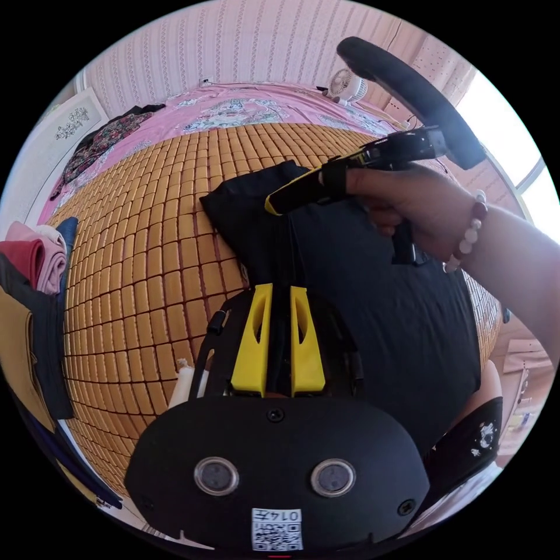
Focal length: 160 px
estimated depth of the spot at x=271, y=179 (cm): 24.6
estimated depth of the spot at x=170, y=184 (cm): 22.6
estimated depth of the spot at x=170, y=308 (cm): 17.2
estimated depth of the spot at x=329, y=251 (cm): 22.4
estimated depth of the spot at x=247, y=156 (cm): 27.4
